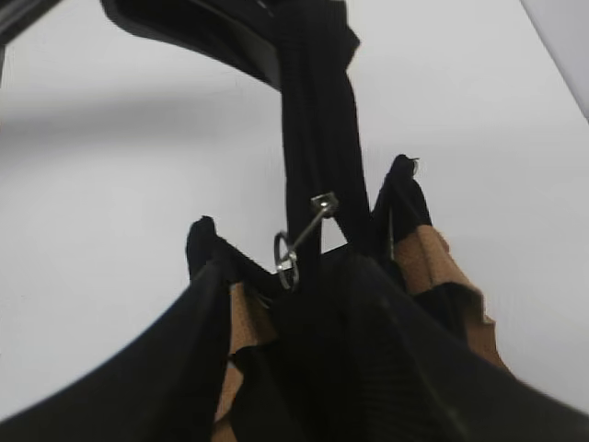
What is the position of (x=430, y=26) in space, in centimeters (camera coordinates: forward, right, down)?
(50.8, 14.9, -19.9)

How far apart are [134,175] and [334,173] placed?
12.95 inches

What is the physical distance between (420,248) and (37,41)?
1.751 feet

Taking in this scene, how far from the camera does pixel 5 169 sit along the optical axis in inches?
17.76

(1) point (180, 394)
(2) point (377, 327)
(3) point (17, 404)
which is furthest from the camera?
(3) point (17, 404)

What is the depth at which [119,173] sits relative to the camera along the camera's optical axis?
44.2 centimetres

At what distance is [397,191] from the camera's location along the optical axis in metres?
0.196

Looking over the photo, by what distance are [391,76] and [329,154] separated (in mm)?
353

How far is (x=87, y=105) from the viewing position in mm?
483

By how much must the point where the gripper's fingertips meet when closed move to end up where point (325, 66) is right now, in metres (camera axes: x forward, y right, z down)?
(0.038, 0.011, -0.074)

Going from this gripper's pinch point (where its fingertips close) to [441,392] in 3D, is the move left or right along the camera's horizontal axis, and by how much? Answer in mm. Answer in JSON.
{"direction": "right", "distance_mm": 22}

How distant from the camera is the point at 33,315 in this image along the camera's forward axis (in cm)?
38.1

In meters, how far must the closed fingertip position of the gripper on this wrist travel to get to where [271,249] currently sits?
0.277

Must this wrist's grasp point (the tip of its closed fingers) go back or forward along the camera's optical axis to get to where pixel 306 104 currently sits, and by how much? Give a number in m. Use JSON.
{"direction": "forward", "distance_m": 0.034}

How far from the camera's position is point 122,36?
0.528 m

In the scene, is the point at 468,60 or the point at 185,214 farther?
the point at 468,60

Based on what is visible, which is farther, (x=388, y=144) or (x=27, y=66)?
(x=27, y=66)

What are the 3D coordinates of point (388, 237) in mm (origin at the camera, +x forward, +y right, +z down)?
(201, 41, 15)

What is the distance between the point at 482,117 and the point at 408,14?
15.9 cm

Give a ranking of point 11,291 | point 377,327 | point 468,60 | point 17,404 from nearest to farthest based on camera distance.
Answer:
point 377,327 < point 17,404 < point 11,291 < point 468,60

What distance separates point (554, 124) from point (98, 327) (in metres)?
0.453

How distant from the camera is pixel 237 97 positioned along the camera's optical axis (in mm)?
478

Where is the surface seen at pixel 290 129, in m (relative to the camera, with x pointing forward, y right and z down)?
(0.158, -0.002, -0.026)

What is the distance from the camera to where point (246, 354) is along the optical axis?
0.577 ft

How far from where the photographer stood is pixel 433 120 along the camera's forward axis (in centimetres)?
45.0

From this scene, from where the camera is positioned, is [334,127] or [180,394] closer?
[180,394]
